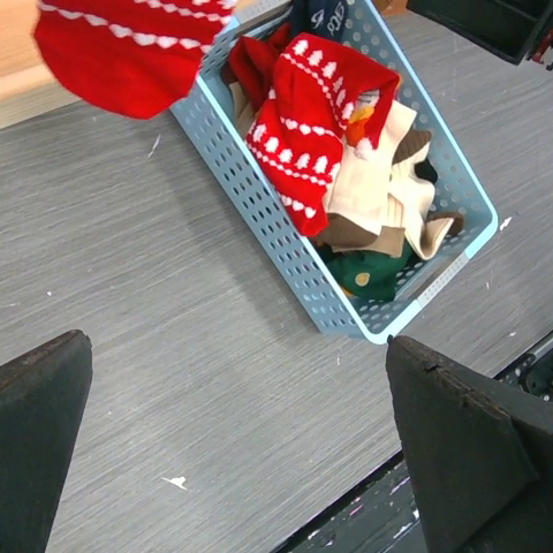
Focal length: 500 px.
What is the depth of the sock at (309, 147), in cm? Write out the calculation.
Real span ~ 13.7 cm
Edge pixels: (287, 206), (348, 48)
Span in pixels = sqrt((348 - 287)**2 + (206 - 48)**2) = 169 px
Distance = focal length * real span / span in pixels = 500 * 13.7 / 169 = 40.5 cm
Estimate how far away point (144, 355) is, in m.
0.421
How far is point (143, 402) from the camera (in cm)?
41.5
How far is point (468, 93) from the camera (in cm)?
63.1
